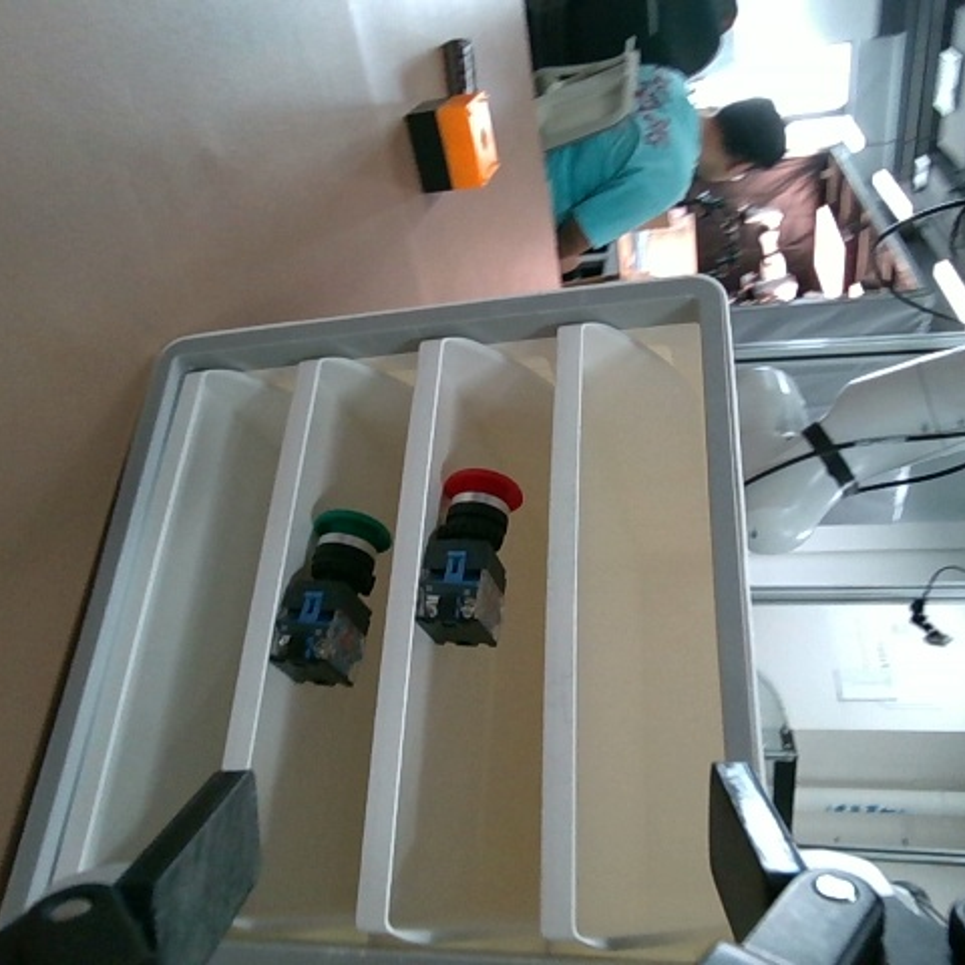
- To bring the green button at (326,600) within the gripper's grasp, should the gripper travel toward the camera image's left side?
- yes
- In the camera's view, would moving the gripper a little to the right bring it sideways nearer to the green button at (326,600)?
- no
